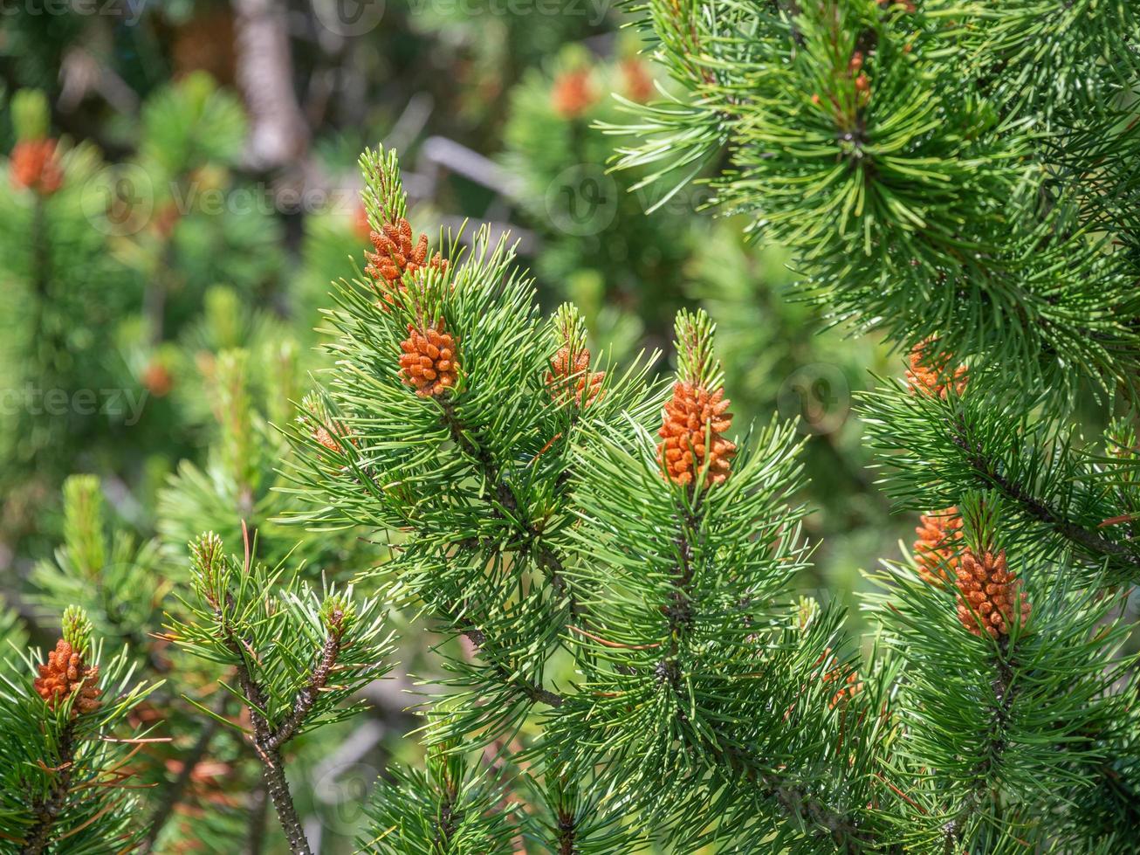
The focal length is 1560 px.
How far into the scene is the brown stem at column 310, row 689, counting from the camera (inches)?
27.6 in
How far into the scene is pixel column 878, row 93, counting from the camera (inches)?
23.7 in
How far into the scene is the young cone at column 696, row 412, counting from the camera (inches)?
25.0 in
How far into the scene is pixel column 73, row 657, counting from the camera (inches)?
28.0 in
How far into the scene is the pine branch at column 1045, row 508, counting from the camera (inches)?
29.5 in
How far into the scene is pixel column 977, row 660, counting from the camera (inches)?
26.1 in
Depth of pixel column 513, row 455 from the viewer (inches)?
27.0 in
